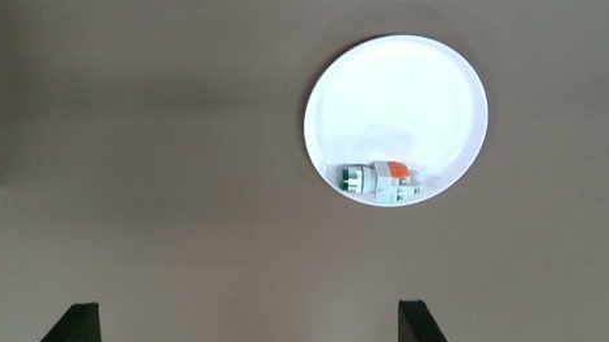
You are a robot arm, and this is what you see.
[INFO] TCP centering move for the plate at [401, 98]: right: 5 in, up: 2 in
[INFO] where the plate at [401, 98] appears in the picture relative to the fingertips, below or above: above
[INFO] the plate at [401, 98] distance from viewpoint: 20 in
